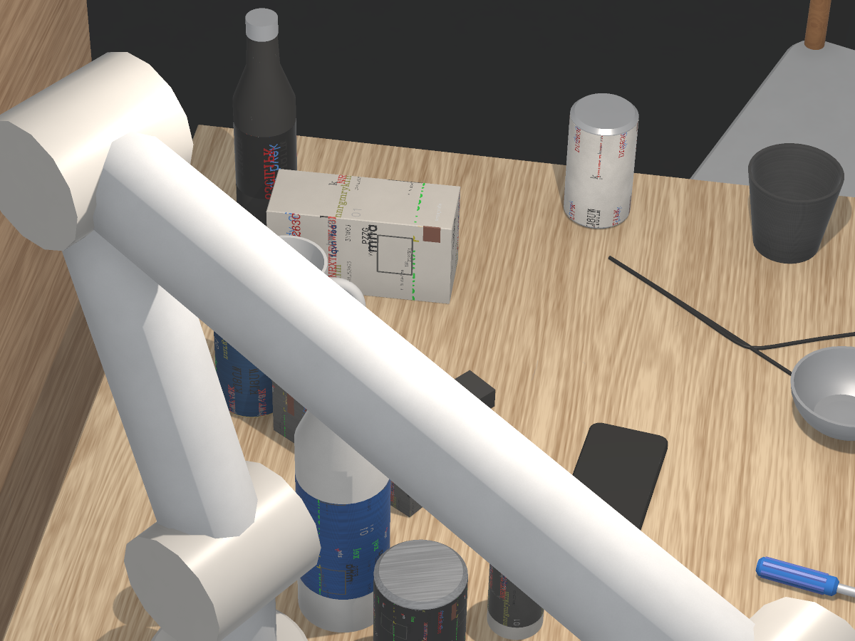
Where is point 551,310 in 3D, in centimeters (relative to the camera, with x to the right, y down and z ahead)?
(11.7, -0.9, 234.9)

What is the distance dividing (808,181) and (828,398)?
0.864 ft

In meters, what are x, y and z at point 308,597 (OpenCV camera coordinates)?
(-0.098, 0.227, 2.032)

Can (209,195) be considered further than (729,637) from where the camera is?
Yes

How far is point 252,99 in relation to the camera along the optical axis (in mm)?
2334

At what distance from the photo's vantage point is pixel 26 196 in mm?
1711

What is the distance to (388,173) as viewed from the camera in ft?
8.212

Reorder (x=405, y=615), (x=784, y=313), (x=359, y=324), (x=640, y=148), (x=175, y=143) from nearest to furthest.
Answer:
(x=359, y=324)
(x=175, y=143)
(x=405, y=615)
(x=784, y=313)
(x=640, y=148)

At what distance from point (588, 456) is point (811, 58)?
1.364m

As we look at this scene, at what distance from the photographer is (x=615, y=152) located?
93.58 inches

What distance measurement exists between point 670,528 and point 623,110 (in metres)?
0.454

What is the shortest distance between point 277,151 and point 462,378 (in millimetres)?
302

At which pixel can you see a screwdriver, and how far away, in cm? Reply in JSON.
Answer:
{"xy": [801, 577], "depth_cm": 207.7}

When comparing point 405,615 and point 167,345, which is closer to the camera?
point 167,345

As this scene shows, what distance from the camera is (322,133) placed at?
402.1 cm

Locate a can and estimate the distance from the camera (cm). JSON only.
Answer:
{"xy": [600, 160], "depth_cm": 238.2}

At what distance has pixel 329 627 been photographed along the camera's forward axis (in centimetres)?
203.9

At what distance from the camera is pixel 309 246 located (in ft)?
7.490

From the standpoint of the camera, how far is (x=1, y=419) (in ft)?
7.754
